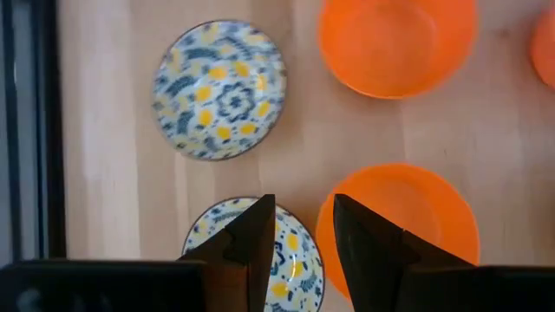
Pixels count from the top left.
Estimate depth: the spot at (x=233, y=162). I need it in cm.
29.4 centimetres
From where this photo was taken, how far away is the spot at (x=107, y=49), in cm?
33.0 centimetres
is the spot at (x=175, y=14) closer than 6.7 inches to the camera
no
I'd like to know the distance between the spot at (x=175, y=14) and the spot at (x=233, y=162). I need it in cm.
18.2 centimetres
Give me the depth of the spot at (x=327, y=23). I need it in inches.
9.6 inches
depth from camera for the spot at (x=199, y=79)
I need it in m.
0.281 metres
